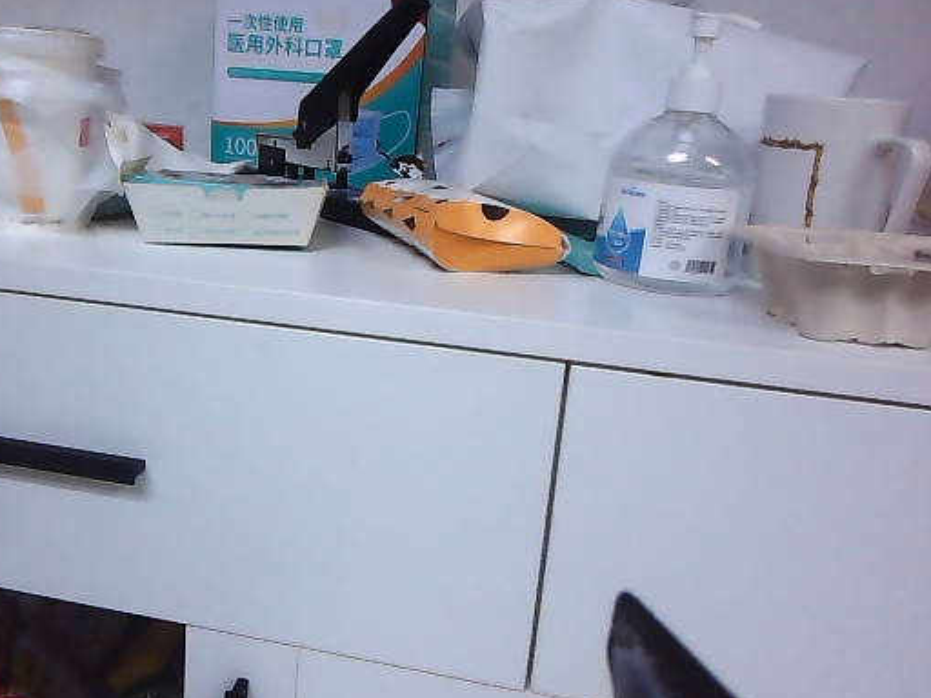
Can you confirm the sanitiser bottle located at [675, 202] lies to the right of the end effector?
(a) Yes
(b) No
(a) Yes
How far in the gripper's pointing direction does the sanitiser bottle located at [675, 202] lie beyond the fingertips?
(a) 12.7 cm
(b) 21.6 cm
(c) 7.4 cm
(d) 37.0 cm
(d) 37.0 cm
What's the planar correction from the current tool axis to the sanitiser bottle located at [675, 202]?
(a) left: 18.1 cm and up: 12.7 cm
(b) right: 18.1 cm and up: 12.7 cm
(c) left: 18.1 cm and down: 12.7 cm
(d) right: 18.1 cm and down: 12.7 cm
(d) right: 18.1 cm and down: 12.7 cm
